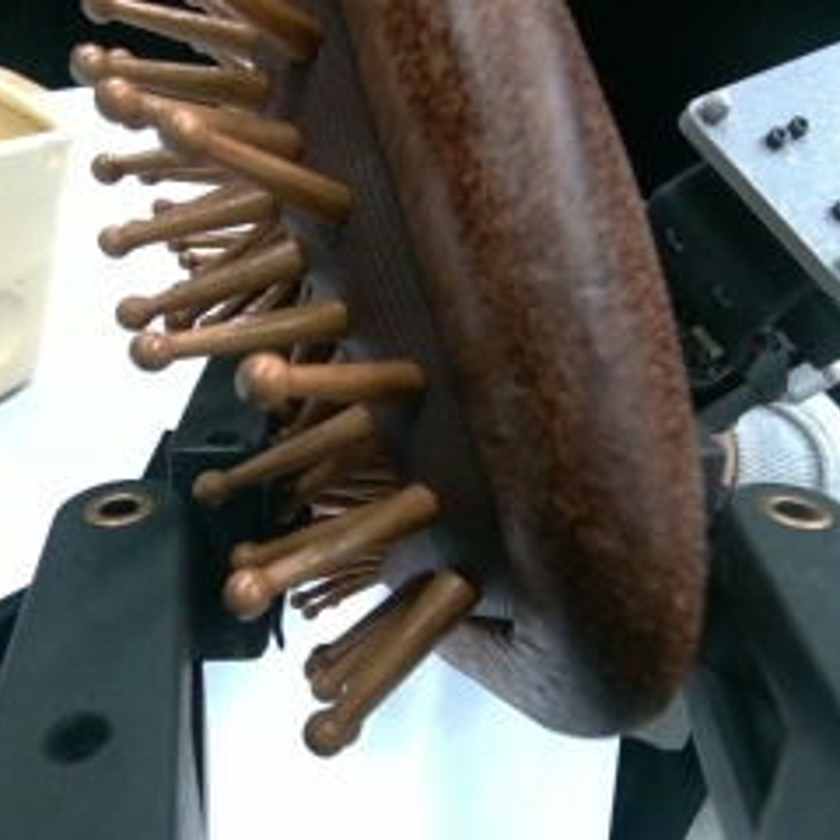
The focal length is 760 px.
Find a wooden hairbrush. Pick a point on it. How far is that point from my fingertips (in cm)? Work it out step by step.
Where the fingertips would meet: at (428, 433), depth ≈ 11.2 cm
Wooden hairbrush: at (414, 246), depth ≈ 6.6 cm
Ahead = object depth - fingertip depth = 6.6 - 11.2 = -4.6 cm
Right of the fingertips ≈ -0.5 cm
Down from the fingertips ≈ -1.7 cm
Total distance = sqrt(ahead^2 + right^2 + down^2) = sqrt((-4.6)^2 + (-0.5)^2 + (-1.7)^2) = 4.9 cm
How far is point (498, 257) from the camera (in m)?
0.059
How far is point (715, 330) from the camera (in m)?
0.203
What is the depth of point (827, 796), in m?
0.057
